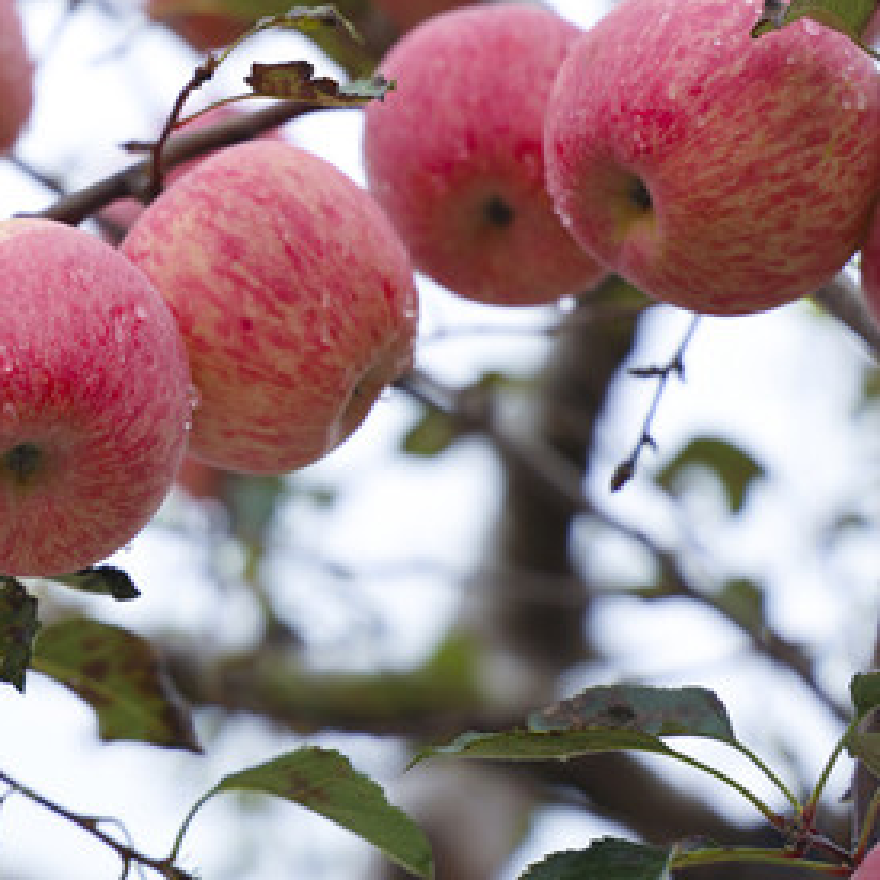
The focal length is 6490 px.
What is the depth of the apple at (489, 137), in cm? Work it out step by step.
Opposite edges: (487, 4), (487, 305)
True span: about 8.2 cm
Span in the image = 305 - 4 = 301 px
Depth = focal length * true span / span in the image = 6490 * 8.2 / 301 = 176.8 cm
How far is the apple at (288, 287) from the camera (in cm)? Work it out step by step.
Opposite edges: (219, 150), (320, 460)
True span: about 8.5 cm
Span in the image = sqrt((320 - 219)^2 + (460 - 150)^2) = 326 px
Depth = focal length * true span / span in the image = 6490 * 8.5 / 326 = 169.2 cm
